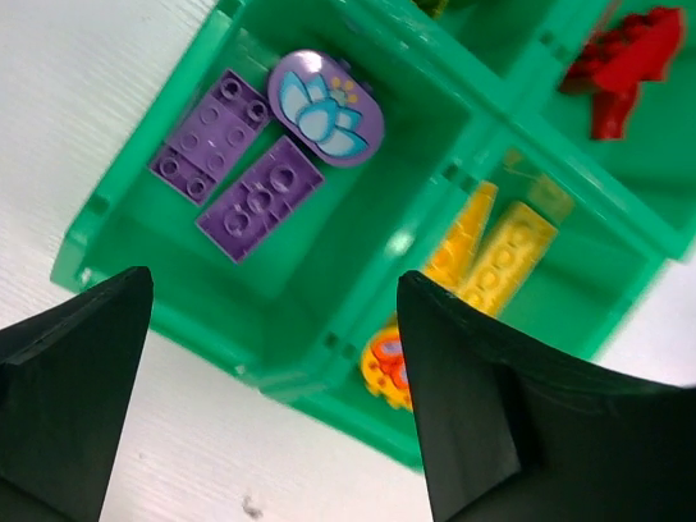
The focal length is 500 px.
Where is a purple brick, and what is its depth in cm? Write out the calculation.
Location: (282, 179)
Edges: (216, 243), (305, 156)
Size in the image = sqrt((305 - 216)^2 + (243 - 156)^2) = 124 px
True size ≈ 6.2 cm
Depth = focal length * true size / size in the image = 500 * 6.2 / 124 = 25.0 cm
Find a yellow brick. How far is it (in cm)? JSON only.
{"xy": [517, 243], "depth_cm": 29.4}
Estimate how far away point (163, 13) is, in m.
0.25
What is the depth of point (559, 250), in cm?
28.6
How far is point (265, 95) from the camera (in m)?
0.26
